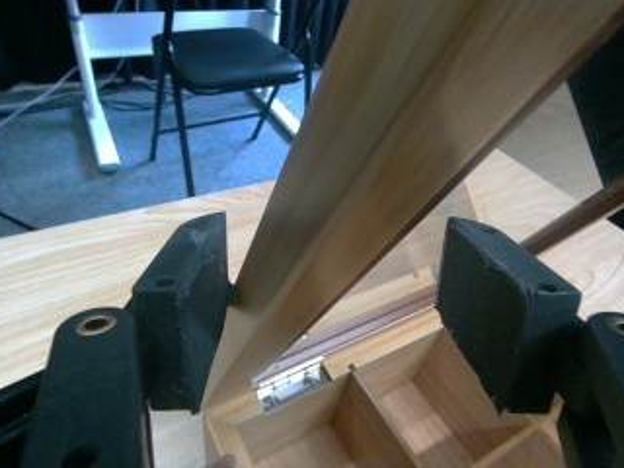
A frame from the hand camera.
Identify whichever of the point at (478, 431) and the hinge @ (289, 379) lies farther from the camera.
The point at (478, 431)
